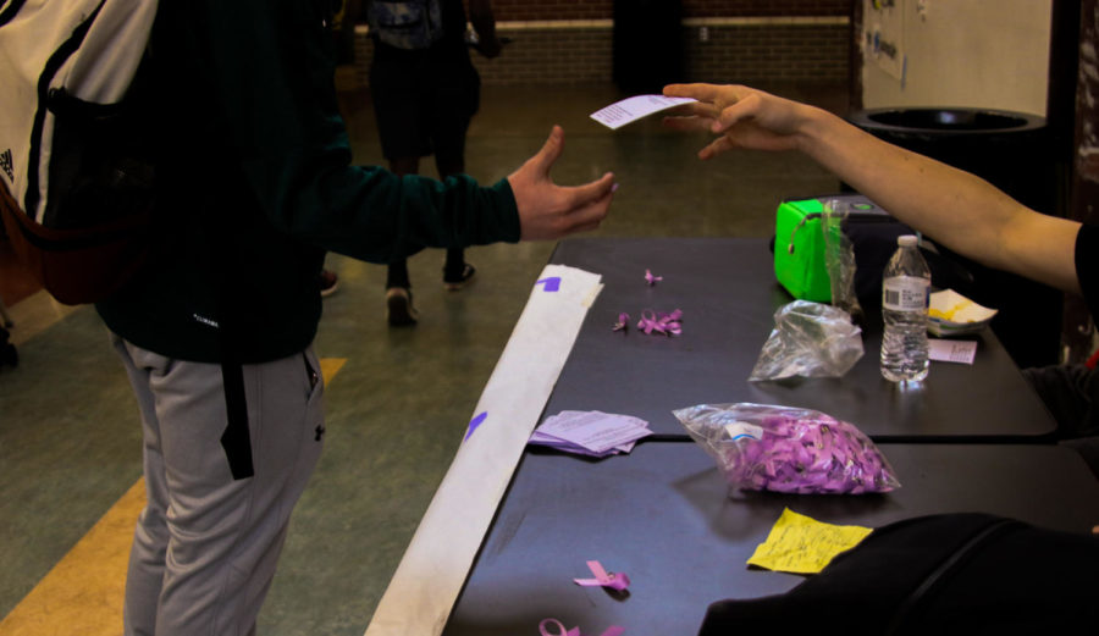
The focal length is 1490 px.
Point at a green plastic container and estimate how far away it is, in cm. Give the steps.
Pixel: (801, 250)
Opposite edges: (794, 200), (807, 299)
Span in pixels = sqrt((807 - 794)^2 + (299 - 200)^2) = 100 px
Physical span: about 15.1 cm
Distance from the camera = focal length * physical span / span in pixels = 1490 * 15.1 / 100 = 225.0 cm
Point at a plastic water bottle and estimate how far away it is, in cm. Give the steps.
Pixel: (905, 313)
Opposite edges: (901, 381), (907, 234)
Span in pixels = sqrt((907 - 901)^2 + (381 - 234)^2) = 147 px
Physical span: about 19.8 cm
Distance from the camera = focal length * physical span / span in pixels = 1490 * 19.8 / 147 = 200.7 cm
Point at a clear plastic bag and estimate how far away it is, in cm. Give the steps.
Pixel: (788, 449)
Opposite edges: (675, 415), (895, 476)
Span in pixels = sqrt((895 - 675)^2 + (476 - 415)^2) = 228 px
Physical span: about 26.7 cm
Distance from the camera = focal length * physical span / span in pixels = 1490 * 26.7 / 228 = 174.5 cm
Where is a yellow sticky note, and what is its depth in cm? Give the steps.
Pixel: (805, 543)
Opposite edges: (749, 559), (872, 530)
Span in pixels = sqrt((872 - 749)^2 + (559 - 530)^2) = 126 px
Physical span: about 13.9 cm
Distance from the camera = focal length * physical span / span in pixels = 1490 * 13.9 / 126 = 164.4 cm
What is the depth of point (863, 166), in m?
1.93
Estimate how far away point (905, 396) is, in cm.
196.8
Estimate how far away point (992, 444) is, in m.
1.84
